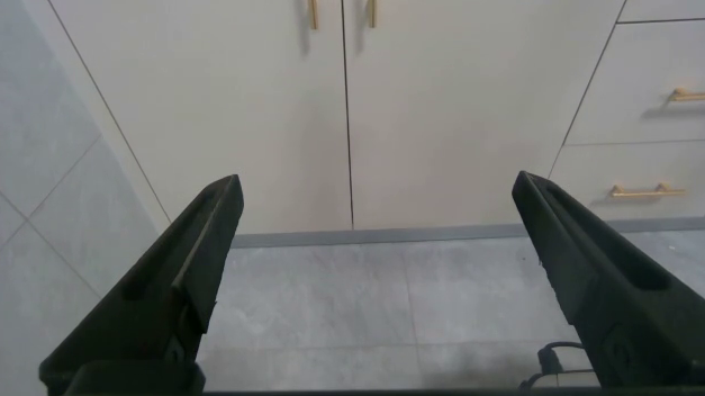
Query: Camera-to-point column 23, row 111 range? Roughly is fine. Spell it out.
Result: Fifty centimetres
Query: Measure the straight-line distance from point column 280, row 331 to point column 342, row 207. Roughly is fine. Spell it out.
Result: Thirty-one centimetres
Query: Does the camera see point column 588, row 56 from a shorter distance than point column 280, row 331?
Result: Yes
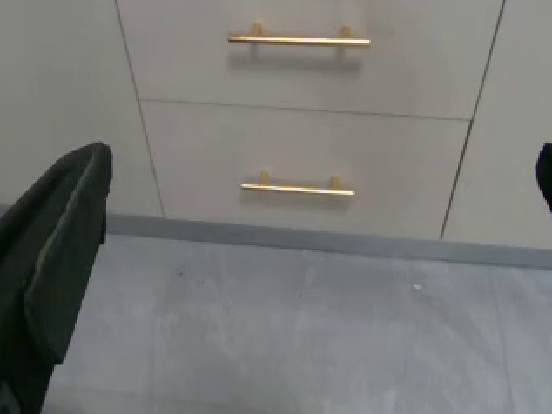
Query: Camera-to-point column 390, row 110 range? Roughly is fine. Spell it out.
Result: Seventy-two centimetres
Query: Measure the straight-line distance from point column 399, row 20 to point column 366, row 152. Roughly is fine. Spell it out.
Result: Twenty-one centimetres
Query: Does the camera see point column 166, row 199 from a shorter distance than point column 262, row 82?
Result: No
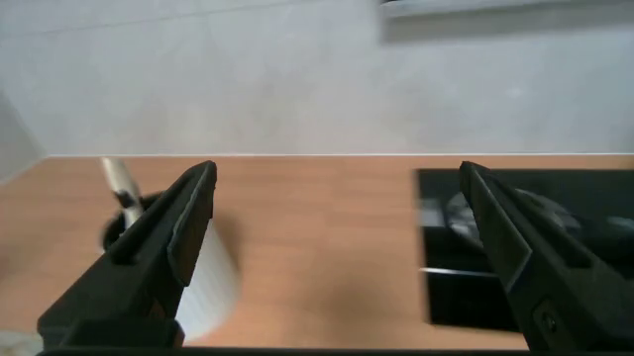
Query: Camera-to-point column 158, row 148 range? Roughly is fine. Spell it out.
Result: One hundred six centimetres
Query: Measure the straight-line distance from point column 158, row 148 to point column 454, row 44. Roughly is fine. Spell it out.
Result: Ninety-one centimetres
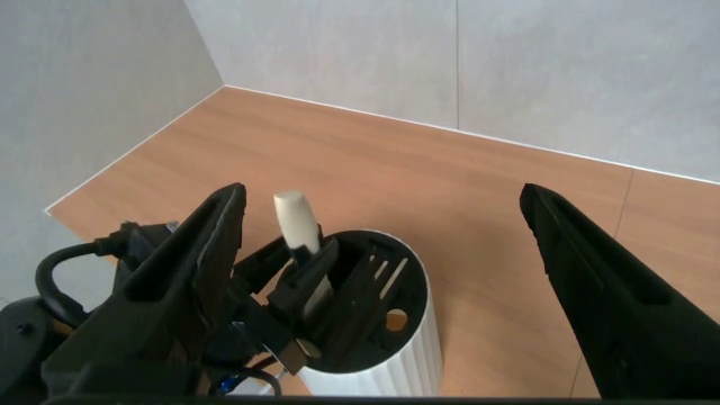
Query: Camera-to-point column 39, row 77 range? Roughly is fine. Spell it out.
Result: Eighty centimetres
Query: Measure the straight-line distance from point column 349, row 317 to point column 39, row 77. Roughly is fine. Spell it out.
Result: Ninety-two centimetres
